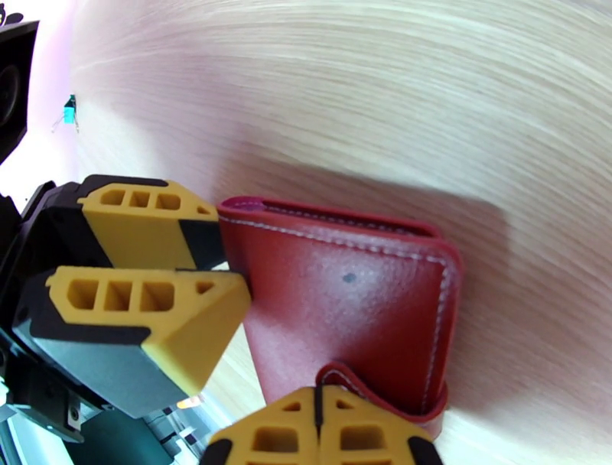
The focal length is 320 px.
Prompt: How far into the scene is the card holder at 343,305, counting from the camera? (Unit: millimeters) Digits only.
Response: 78

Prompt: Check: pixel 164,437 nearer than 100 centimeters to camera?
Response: no

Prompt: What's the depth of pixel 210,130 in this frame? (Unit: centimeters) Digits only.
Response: 11.2

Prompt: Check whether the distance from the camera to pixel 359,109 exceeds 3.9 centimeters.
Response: yes

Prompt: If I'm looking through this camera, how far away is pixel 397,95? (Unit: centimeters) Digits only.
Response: 6.2

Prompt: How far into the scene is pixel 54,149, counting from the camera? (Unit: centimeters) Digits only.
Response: 43.1

